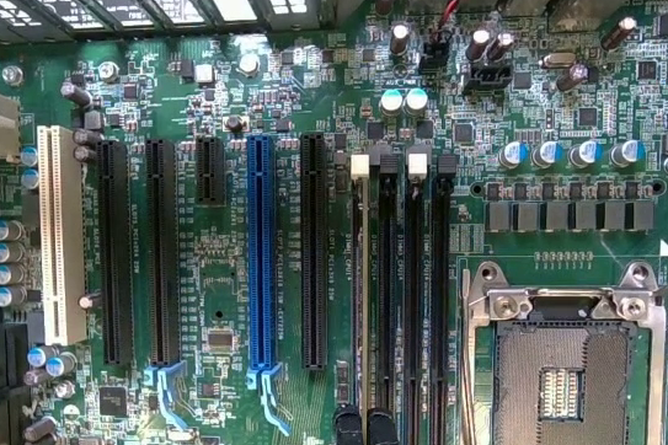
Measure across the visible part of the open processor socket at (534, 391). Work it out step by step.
Real span ≈ 7.6 cm
Opposite edges: (461, 391), (663, 391)
Apparent span = 663 - 461 = 202 px
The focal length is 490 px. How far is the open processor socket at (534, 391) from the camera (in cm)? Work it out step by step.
Depth = focal length × real span / apparent span = 490 × 7.6 / 202 = 18.4 cm
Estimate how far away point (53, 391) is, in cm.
20.6
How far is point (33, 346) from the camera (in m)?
0.205
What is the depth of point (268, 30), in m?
0.188
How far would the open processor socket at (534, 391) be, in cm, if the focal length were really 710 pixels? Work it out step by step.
Depth = focal length × real span / apparent span = 710 × 7.6 / 202 = 26.7 cm
